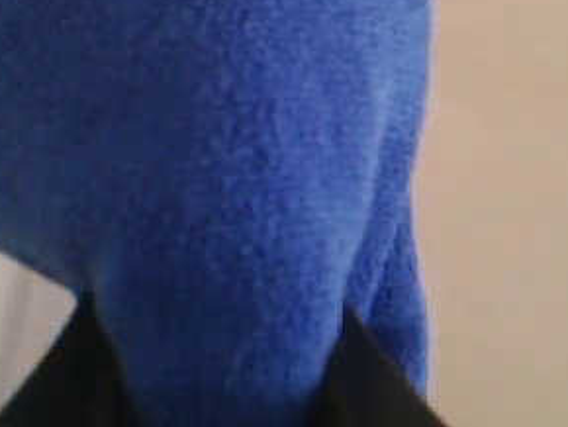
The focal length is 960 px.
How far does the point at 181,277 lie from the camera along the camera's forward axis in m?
0.09

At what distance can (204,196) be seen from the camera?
88 millimetres

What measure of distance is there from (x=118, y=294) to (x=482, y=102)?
0.19 meters

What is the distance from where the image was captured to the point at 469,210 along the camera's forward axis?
0.847ft

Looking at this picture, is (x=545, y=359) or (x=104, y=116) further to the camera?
(x=545, y=359)

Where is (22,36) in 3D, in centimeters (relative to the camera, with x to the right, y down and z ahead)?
(-2.7, -1.8, 9.7)

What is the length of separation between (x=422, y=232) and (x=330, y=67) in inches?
6.42

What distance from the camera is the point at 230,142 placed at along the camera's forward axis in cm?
8.9

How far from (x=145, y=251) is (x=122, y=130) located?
0.040 feet

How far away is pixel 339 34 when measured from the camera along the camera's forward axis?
3.77 inches

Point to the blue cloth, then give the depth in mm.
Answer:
[185,34], 91 mm

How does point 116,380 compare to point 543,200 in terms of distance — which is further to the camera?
point 543,200

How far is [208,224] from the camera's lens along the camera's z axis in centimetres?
8.7

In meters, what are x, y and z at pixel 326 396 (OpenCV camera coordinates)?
(0.004, 0.016, 0.090)

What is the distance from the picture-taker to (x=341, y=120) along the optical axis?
9.5cm

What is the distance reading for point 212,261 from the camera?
0.286 ft
